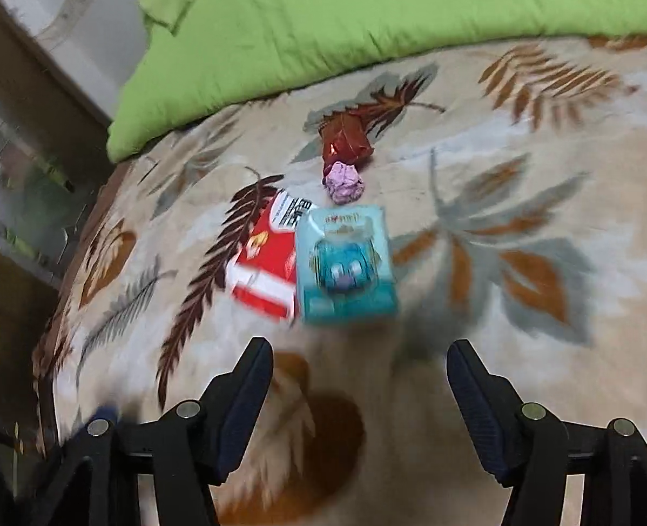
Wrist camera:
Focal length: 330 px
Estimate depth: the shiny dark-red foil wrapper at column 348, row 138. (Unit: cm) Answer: 24.0 cm
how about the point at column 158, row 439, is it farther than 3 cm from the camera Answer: yes
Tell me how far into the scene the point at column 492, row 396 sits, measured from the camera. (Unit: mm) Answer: 77 mm
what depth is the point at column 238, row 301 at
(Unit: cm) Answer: 24.8 cm
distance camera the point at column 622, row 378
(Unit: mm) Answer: 99 mm
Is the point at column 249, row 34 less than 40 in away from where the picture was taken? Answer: yes
